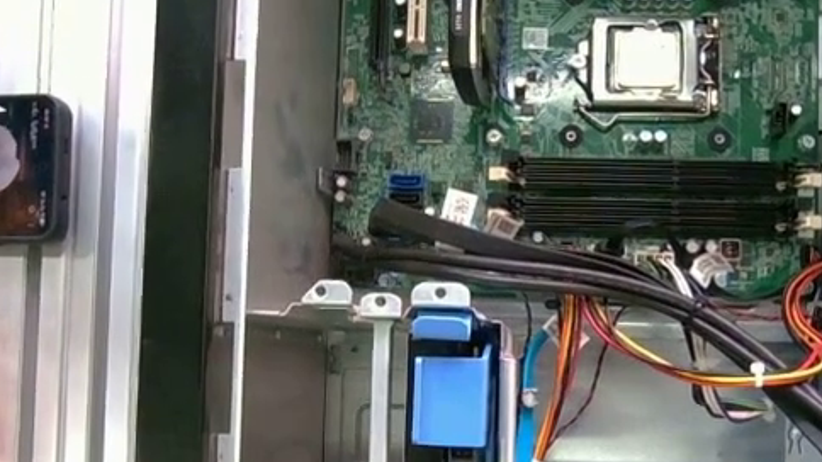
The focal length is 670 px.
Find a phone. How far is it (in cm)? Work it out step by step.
Location: (16, 169)
Opposite edges: (19, 95), (19, 242)
Apparent size = 242 − 95 = 147 px
True size ≈ 7.8 cm
Distance from the camera = focal length × true size / apparent size = 670 × 7.8 / 147 = 35.6 cm
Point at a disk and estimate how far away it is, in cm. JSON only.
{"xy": [457, 400], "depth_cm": 19.7}
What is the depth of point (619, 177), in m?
0.331
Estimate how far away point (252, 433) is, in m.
0.257
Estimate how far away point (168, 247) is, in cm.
18.4
